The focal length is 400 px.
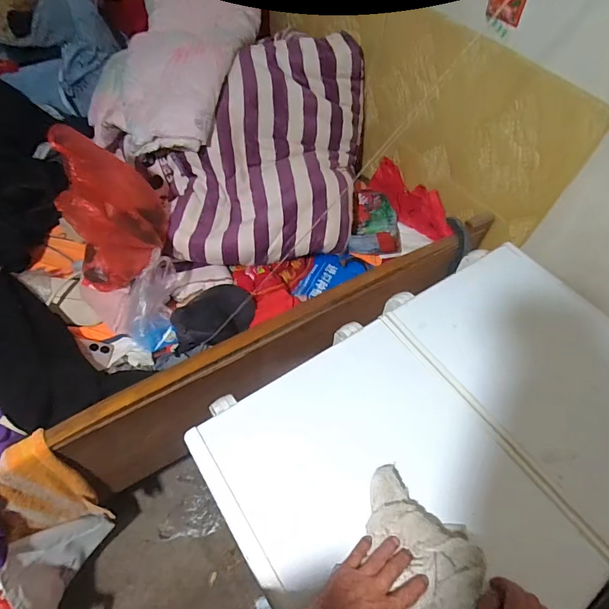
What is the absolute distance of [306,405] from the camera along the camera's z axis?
0.724 m

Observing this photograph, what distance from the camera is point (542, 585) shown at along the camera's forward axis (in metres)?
0.649

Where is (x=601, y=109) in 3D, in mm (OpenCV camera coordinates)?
(584, -383, 790)

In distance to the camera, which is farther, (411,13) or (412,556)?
(411,13)

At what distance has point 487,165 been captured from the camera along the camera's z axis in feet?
3.522

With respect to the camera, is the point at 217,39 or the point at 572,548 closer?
the point at 572,548

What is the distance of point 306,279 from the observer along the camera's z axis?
1.166 m

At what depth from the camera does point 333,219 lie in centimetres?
110.9

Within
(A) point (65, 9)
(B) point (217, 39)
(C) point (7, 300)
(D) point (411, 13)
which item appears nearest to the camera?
(C) point (7, 300)

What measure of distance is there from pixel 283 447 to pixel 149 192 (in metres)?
0.770

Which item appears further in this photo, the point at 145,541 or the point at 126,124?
the point at 145,541

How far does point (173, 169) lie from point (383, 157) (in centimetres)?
68.3

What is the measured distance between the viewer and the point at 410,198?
1343 mm

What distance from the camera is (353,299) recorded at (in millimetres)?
940

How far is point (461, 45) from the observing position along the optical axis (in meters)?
0.983

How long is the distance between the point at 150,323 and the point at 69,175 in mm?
360

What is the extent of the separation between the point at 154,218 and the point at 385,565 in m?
0.925

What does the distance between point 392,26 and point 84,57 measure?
42.77 inches

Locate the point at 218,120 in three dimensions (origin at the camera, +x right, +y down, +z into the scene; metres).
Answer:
(-0.253, -0.539, 1.177)

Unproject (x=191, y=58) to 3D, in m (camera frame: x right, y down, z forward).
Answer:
(-0.288, -0.629, 1.028)

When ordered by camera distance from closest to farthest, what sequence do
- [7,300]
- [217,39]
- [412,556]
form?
[412,556]
[7,300]
[217,39]

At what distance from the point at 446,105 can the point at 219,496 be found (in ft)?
3.597

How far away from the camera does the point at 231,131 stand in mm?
1184
